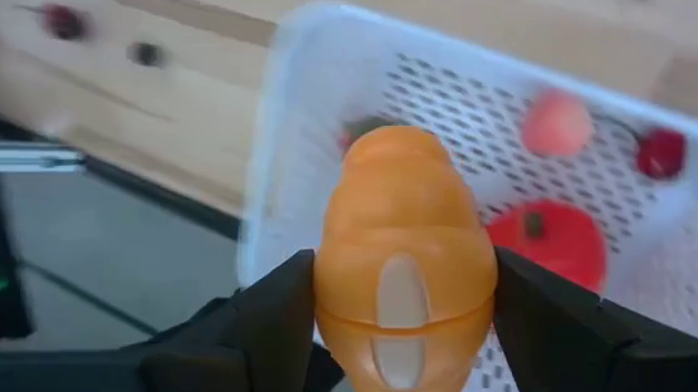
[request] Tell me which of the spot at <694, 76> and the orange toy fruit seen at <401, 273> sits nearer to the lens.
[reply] The orange toy fruit seen at <401, 273> is closer to the camera.
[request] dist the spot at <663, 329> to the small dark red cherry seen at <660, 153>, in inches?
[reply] Somewhere around 6.2 in.
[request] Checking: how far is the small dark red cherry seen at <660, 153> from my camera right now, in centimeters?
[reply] It's 18.0 cm away.
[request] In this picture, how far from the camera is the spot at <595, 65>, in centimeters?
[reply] It's 18.8 cm away.
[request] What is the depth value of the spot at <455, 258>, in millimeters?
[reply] I'd estimate 84 mm.
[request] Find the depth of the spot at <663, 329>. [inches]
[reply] Looks like 2.4 in.
